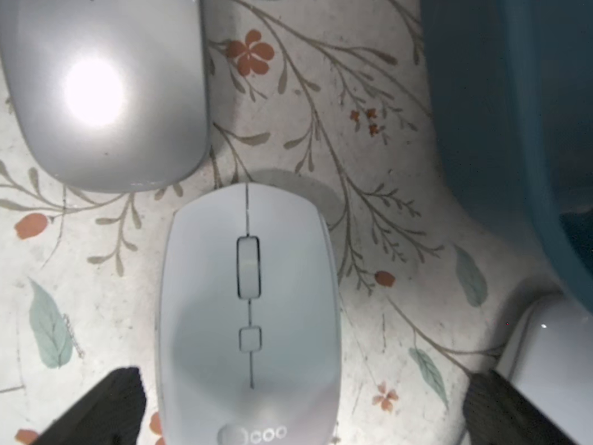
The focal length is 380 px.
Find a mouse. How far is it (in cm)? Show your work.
Position in the image: (248, 317)
Edge pixels: (156, 338), (340, 338)
Size in the image = 340 - 156 = 184 px
True size ≈ 5.2 cm
Depth = focal length * true size / size in the image = 380 * 5.2 / 184 = 10.7 cm
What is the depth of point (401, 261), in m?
0.14
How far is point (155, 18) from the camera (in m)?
0.10
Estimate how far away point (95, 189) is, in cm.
11.5
